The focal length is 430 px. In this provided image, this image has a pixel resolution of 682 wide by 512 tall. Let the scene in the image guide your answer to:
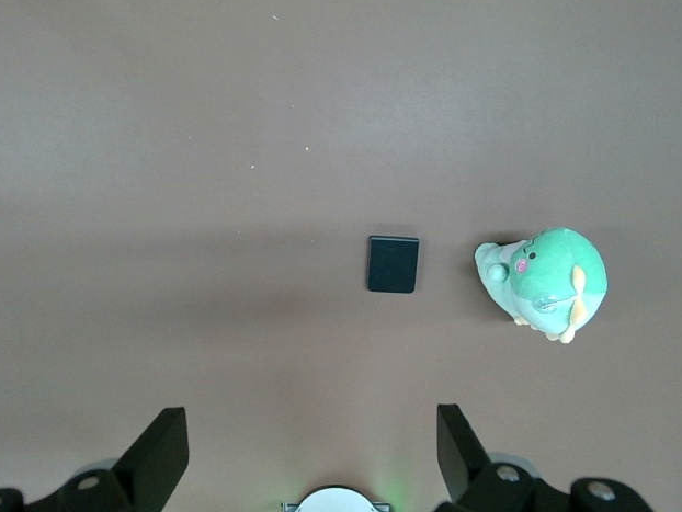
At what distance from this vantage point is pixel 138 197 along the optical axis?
62.9 centimetres

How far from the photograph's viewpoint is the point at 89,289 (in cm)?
66.1

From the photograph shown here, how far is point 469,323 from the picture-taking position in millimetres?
658

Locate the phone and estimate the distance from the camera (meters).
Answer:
[394,264], 0.633 meters

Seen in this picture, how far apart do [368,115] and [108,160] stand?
38.6cm

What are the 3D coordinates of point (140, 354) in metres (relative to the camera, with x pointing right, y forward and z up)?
(-0.324, 0.681, -0.160)

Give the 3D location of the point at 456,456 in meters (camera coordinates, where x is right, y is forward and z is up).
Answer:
(0.034, 0.123, -0.059)

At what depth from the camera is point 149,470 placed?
0.390 ft

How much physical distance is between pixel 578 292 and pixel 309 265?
0.359 meters

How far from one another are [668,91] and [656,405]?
0.482 meters

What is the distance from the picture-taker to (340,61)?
58.4 centimetres

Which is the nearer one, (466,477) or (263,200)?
(466,477)

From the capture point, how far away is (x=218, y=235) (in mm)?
638

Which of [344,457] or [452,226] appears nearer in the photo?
[452,226]

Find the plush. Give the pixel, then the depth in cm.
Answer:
[546, 282], 46.7 cm

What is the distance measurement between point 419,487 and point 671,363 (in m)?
0.454

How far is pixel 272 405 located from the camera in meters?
0.694

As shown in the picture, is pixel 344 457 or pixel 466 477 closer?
pixel 466 477

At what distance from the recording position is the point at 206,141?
61.0cm
